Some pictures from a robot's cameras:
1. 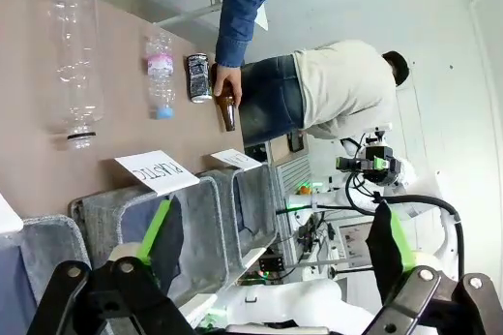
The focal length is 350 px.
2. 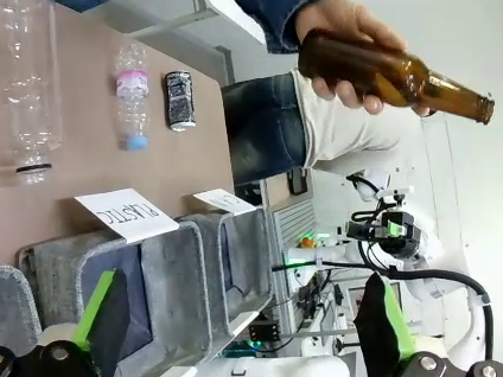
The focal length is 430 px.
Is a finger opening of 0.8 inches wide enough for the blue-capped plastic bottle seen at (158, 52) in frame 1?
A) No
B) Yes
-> A
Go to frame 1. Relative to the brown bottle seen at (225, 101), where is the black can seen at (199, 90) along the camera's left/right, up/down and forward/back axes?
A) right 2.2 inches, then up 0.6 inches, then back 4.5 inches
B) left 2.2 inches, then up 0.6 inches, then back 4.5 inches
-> B
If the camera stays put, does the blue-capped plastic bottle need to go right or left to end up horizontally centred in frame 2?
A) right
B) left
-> A
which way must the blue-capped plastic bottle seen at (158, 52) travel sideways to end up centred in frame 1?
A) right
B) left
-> A
